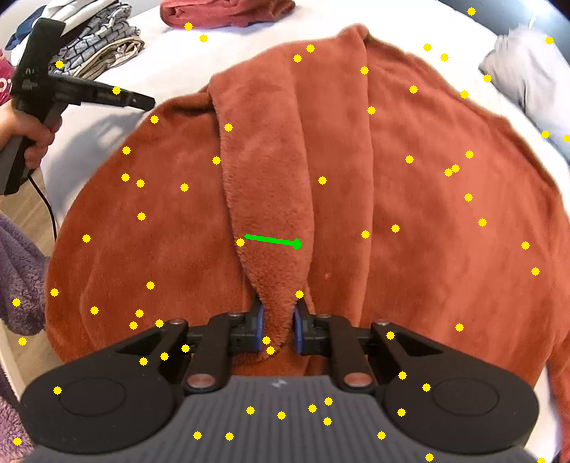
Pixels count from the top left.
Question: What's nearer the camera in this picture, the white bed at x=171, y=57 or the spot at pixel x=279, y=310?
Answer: the spot at pixel x=279, y=310

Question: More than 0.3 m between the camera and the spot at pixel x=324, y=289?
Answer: no

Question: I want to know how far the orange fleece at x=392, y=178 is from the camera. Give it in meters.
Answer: 0.208 m

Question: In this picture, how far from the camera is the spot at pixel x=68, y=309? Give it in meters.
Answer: 0.160 m

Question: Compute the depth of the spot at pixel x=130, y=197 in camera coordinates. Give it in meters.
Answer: 0.202 m

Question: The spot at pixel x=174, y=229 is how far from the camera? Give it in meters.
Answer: 0.189 m

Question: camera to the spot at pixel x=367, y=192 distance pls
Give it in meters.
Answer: 0.197 m

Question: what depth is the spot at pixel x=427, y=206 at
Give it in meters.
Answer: 0.197 m

